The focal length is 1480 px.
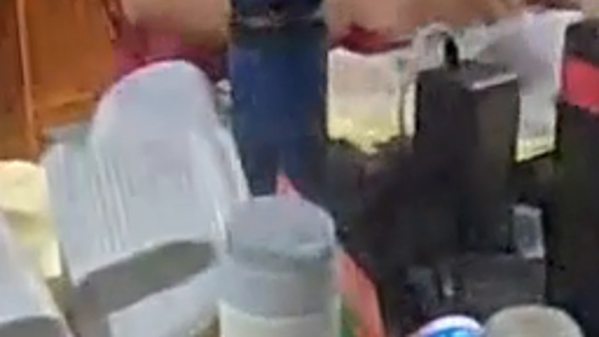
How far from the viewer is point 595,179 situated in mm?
784

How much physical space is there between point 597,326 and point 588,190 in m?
0.072

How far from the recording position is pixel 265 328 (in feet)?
2.506

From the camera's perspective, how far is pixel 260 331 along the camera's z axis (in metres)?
0.765

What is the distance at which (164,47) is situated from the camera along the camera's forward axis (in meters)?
1.347

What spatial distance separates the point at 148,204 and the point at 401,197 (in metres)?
0.194

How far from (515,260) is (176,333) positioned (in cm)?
25.1

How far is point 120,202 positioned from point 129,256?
0.061 metres

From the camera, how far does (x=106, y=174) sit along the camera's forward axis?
96.6cm

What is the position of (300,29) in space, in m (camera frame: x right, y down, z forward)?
(0.001, -0.095, 1.013)

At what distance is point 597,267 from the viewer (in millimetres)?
787

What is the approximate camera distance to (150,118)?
98.5 centimetres

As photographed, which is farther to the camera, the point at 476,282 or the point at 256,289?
the point at 476,282

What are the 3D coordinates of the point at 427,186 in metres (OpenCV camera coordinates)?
(0.087, 0.012, 1.014)

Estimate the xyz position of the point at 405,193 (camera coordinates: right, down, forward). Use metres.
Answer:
(0.073, 0.017, 1.019)

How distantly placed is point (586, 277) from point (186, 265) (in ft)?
0.778

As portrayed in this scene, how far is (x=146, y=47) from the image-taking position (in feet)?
4.426

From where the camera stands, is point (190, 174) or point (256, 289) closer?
point (256, 289)

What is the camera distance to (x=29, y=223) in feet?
2.910

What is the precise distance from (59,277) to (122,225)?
6.5cm
